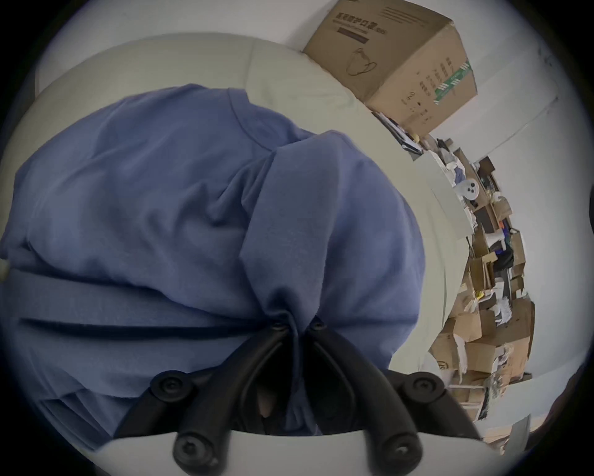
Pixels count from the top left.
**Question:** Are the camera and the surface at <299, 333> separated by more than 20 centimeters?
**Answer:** Nope

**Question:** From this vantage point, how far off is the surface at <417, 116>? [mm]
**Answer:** It's about 516 millimeters away.

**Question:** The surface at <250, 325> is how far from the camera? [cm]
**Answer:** 9.3 centimeters.

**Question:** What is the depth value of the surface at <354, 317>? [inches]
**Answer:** 4.2 inches or so.

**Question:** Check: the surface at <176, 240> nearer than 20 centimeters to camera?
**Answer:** Yep

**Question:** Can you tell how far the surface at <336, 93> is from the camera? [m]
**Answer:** 0.346 meters.

